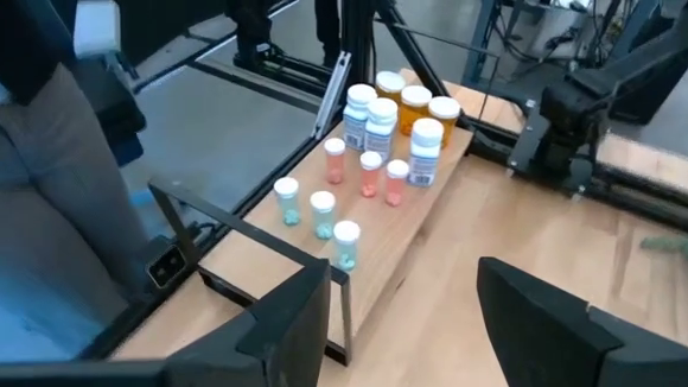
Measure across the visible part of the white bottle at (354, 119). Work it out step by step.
True span ≈ 8.9 cm
Endpoints: (348, 145), (364, 85)
Apparent span = √((364 − 348)² + (145 − 85)²) = 62 px
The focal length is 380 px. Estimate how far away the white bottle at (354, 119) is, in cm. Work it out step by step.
Distance = focal length × true span ÷ apparent span = 380 × 8.9 ÷ 62 = 54.5 cm
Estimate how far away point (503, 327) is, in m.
0.091
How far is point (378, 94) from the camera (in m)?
0.598
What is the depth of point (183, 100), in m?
2.134
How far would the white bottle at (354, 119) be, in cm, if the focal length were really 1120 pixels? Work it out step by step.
Distance = focal length × true span ÷ apparent span = 1120 × 8.9 ÷ 62 = 160.8 cm
